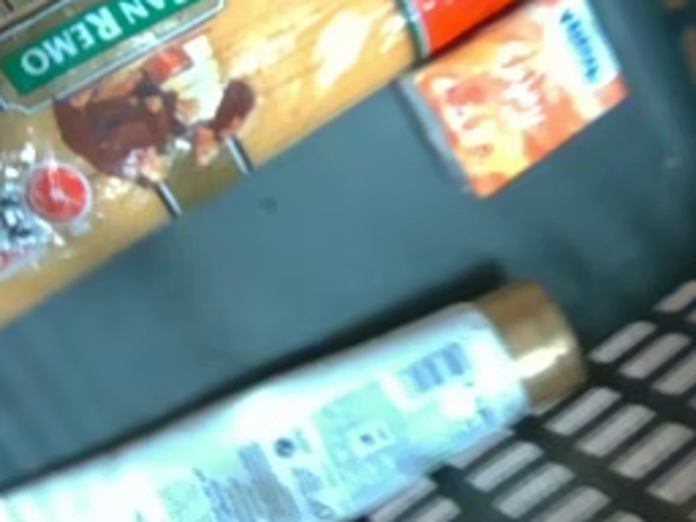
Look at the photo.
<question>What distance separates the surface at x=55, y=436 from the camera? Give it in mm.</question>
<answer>327</answer>
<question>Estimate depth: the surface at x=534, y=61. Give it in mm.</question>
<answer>329</answer>
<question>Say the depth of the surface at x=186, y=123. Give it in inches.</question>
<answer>11.9</answer>
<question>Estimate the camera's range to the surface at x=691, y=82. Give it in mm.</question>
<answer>361</answer>
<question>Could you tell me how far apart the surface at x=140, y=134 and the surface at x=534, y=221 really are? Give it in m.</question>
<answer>0.157</answer>
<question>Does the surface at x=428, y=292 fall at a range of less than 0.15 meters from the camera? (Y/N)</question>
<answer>N</answer>
